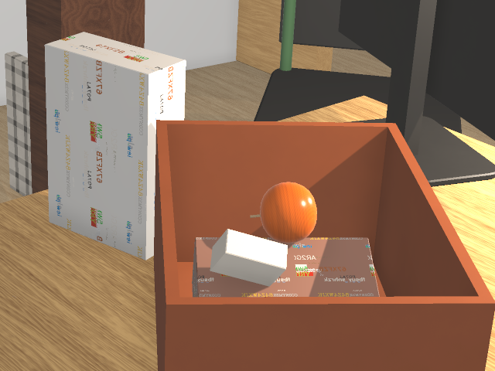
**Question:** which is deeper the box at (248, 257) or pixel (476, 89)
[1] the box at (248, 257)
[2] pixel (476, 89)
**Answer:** [2] pixel (476, 89)

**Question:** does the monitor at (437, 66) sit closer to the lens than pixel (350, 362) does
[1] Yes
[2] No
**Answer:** [2] No

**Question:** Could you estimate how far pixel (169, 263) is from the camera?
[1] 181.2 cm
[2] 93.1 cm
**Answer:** [2] 93.1 cm

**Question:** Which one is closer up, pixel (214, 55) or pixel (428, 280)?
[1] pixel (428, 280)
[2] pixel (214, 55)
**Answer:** [1] pixel (428, 280)

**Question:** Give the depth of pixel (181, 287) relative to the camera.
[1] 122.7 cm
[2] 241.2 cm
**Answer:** [1] 122.7 cm

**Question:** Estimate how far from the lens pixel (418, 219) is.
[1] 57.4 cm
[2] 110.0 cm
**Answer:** [2] 110.0 cm

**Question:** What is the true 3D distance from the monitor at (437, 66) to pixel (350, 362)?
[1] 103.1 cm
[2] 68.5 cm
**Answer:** [2] 68.5 cm

